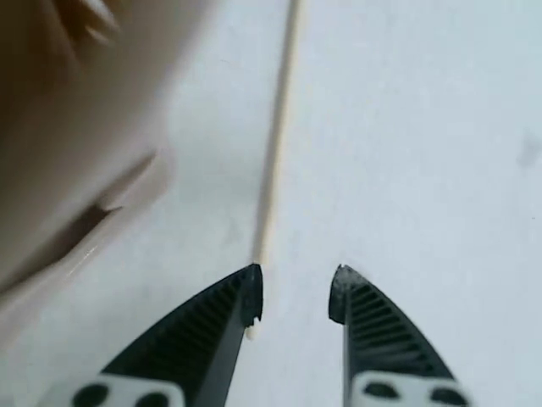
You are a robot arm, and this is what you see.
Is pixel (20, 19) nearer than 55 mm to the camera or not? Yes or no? No.
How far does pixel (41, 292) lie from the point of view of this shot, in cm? 15.2 cm.
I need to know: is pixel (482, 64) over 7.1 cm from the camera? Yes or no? Yes.
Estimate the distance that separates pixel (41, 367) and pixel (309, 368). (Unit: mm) 112 mm.
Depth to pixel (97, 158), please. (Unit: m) 0.148 m.
